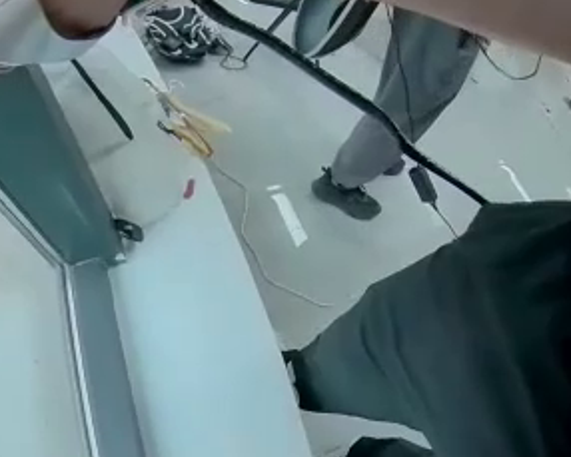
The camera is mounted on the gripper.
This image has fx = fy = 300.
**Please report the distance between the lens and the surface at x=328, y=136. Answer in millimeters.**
1613 mm

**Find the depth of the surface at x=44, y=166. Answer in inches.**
13.3 in

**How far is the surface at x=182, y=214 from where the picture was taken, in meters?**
0.690 m

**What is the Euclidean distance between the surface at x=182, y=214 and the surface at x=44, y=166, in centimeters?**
36.8 cm

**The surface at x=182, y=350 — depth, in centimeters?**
50.7 cm

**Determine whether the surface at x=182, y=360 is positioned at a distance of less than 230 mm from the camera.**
no

